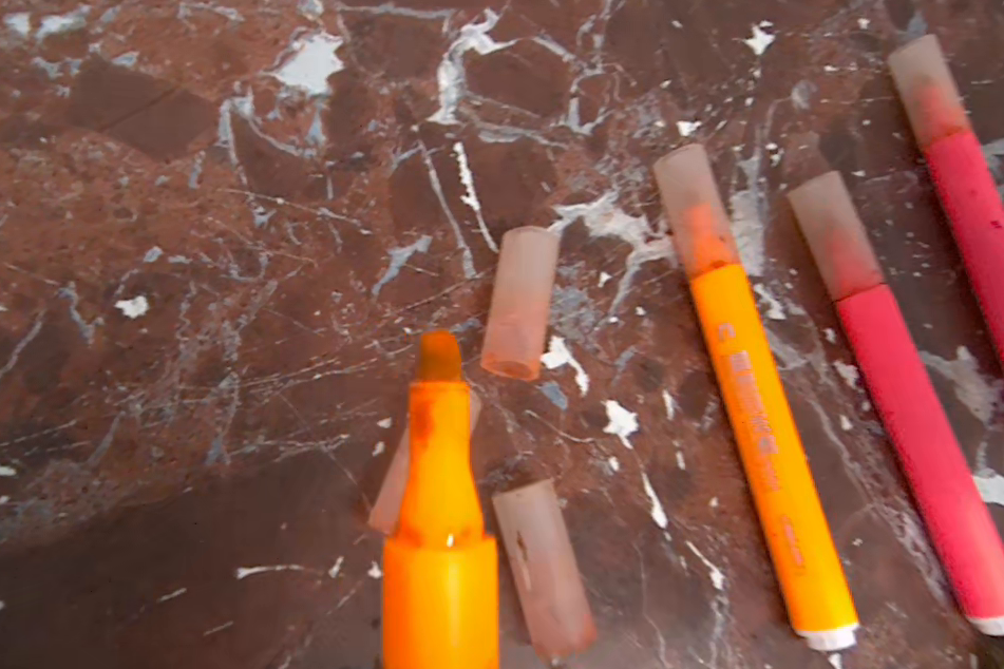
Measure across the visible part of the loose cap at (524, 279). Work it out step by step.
Actual span ≈ 3.8 cm
Opposite edges: (508, 377), (533, 226)
Span in pixels = √((533 - 508)² + (377 - 226)²) = 153 px
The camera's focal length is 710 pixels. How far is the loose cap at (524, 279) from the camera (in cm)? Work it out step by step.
Distance = focal length · actual span / span in pixels = 710 · 3.8 / 153 = 17.6 cm
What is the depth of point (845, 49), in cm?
25.9
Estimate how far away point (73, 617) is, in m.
0.148
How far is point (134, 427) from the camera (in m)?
0.160
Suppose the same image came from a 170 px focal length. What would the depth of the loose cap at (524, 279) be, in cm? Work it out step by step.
Distance = focal length · actual span / span in pixels = 170 · 3.8 / 153 = 4.2 cm
